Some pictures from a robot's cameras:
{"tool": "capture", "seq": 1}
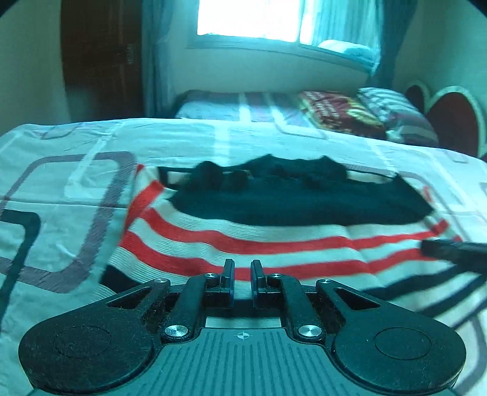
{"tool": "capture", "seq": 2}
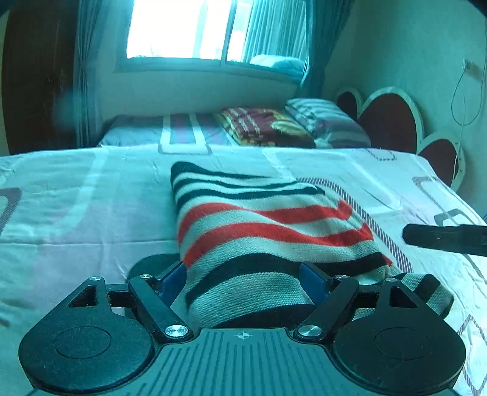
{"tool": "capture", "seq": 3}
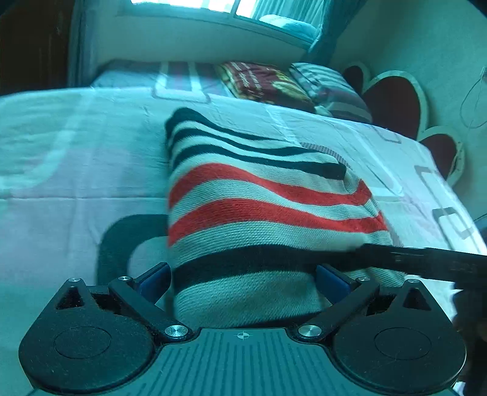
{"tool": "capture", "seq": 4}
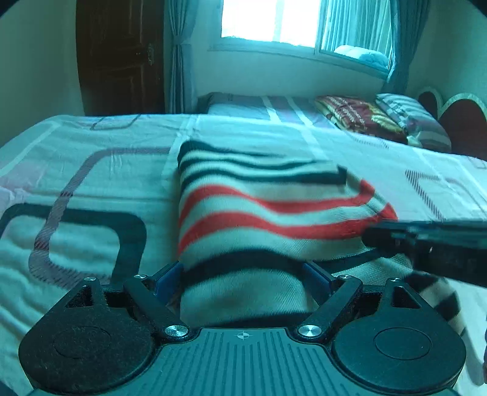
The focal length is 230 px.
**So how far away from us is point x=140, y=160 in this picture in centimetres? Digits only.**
30.7

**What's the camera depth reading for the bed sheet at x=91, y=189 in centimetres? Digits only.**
25.1

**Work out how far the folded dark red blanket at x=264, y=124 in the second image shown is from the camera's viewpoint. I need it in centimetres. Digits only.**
131.8

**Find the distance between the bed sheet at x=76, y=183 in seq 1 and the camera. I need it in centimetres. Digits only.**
27.5

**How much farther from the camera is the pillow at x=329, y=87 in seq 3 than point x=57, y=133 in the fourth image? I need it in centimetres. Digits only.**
92.5

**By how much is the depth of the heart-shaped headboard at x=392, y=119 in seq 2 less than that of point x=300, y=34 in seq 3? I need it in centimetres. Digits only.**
27.2

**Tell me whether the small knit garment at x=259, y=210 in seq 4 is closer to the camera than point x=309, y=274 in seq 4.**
no

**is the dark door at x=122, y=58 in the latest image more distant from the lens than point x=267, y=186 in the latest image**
yes

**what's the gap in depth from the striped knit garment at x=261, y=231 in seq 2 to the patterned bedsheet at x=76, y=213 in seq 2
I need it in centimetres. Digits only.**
5.9

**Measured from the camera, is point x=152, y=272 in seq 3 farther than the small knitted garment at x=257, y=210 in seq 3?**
no

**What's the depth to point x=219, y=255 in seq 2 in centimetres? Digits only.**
16.7

